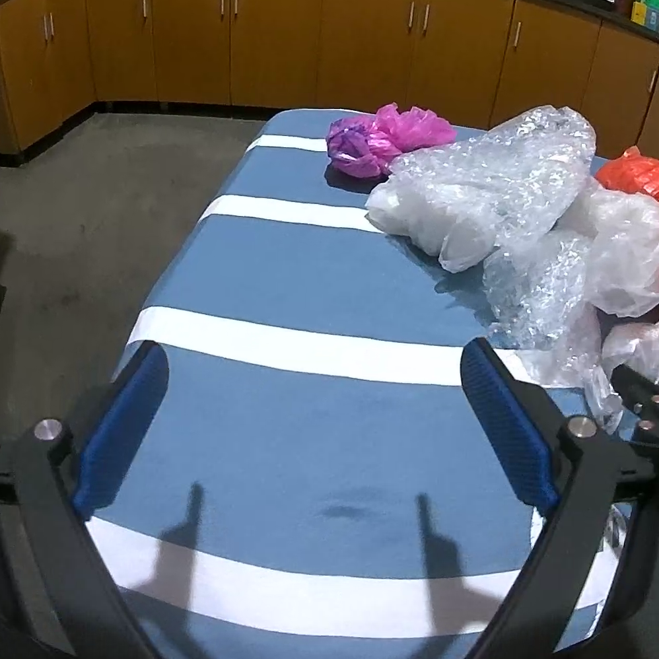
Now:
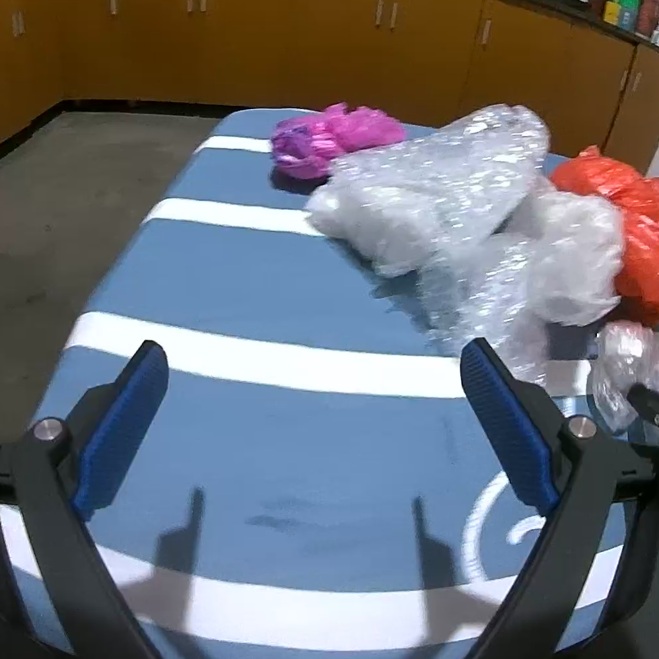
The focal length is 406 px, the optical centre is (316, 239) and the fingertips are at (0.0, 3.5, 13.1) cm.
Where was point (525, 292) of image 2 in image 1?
[581, 286]
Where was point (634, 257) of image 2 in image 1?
out of view
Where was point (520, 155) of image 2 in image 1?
[571, 155]
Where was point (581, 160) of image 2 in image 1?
[625, 160]
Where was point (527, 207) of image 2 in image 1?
[578, 205]
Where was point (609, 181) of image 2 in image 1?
[653, 180]
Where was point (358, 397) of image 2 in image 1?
[410, 387]
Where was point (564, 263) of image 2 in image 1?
[619, 257]
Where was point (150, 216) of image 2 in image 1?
[208, 212]
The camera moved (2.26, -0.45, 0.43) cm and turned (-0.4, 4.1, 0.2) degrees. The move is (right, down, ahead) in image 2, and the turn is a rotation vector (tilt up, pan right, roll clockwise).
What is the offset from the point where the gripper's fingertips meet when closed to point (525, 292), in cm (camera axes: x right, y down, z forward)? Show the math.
In image 1: (581, 286)
Lens distortion: too large to triangulate
Depth by eye ≈ 18.7 cm
Right of the camera ≈ 10.7 cm
Down from the camera ≈ 2.7 cm
From the fingertips = (right, down, depth) - fingertips = (10.7, 2.7, 18.7) - (0.0, 3.5, 13.1) = (10.7, -0.8, 5.6) cm
Between the fingers? no
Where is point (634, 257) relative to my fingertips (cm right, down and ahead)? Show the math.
In image 1: out of view, so can't triangulate
Depth by eye ≈ 19.1 cm
Right of the camera ≈ 19.3 cm
Down from the camera ≈ 1.1 cm
From the fingertips = (right, down, depth) - fingertips = (19.3, 1.1, 19.1) - (0.0, 3.5, 13.1) = (19.3, -2.4, 6.0) cm
Between the fingers? no
